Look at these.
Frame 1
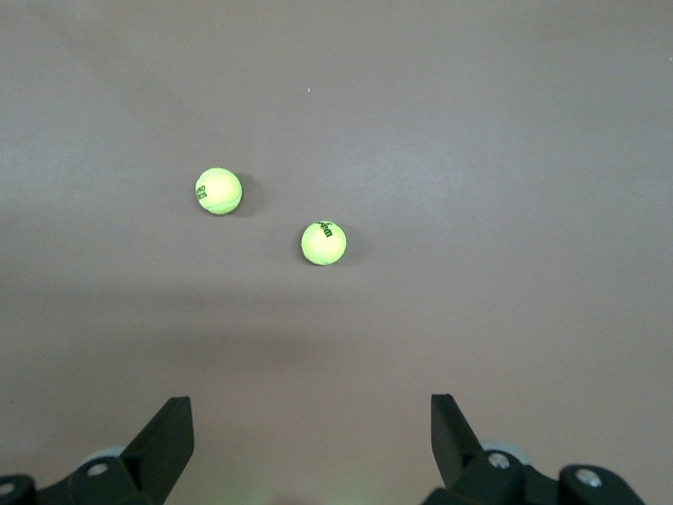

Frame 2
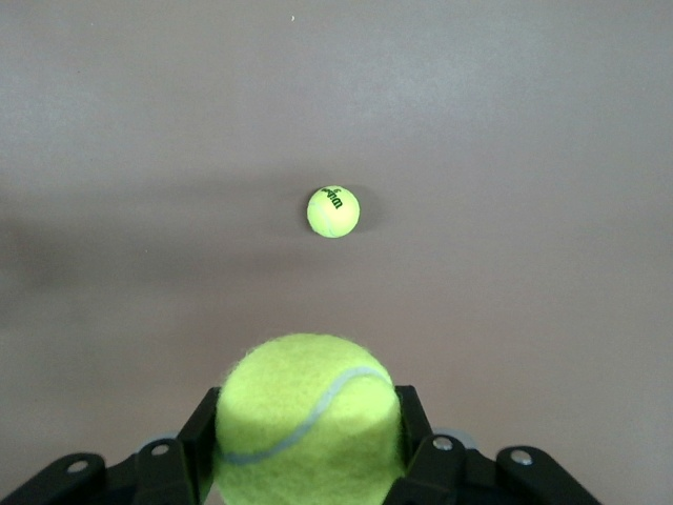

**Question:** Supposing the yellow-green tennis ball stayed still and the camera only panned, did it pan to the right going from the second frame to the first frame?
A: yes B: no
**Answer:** A

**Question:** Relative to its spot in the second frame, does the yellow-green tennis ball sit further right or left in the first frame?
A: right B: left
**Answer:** B

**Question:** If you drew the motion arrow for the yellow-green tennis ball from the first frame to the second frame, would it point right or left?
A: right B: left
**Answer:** A

